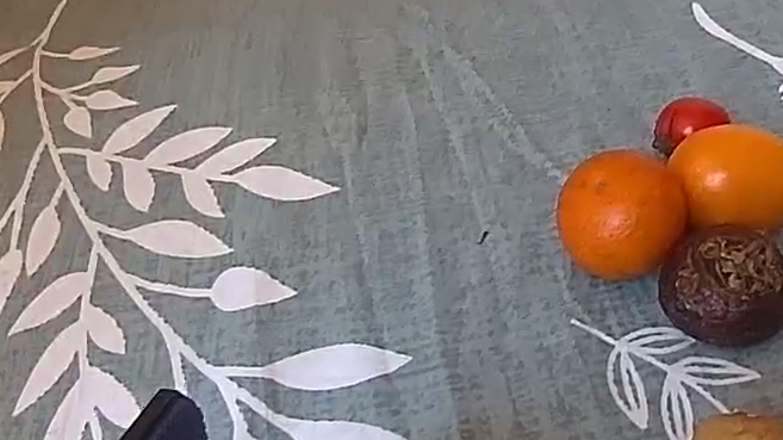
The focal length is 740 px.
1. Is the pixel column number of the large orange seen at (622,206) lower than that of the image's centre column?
No
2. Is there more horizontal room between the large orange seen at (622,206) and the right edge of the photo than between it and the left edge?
No
